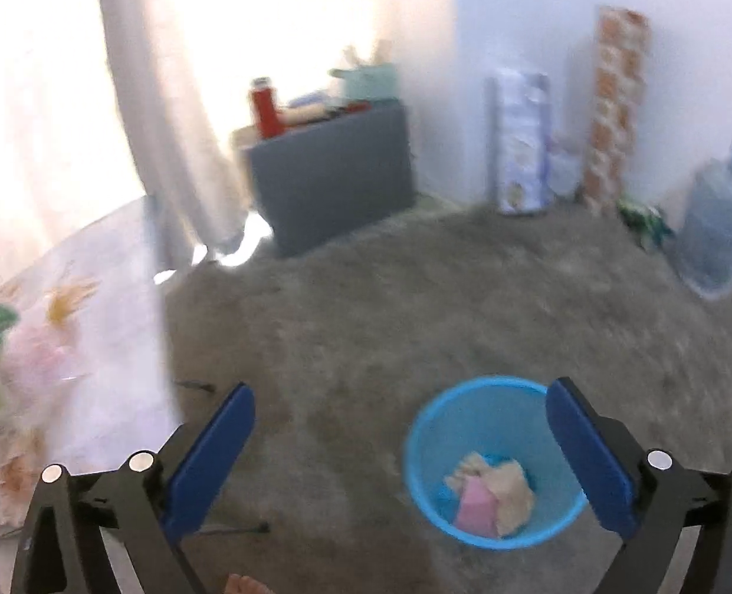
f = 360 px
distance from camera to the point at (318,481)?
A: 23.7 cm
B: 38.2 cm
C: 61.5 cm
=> C
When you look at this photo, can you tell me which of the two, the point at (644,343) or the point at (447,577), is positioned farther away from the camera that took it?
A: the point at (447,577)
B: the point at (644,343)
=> B
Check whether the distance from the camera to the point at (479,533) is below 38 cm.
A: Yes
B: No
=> B
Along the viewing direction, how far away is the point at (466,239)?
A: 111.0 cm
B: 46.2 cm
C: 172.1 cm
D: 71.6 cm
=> A
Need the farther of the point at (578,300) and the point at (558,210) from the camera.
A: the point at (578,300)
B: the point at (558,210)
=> B
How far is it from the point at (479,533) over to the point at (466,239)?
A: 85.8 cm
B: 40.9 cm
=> A
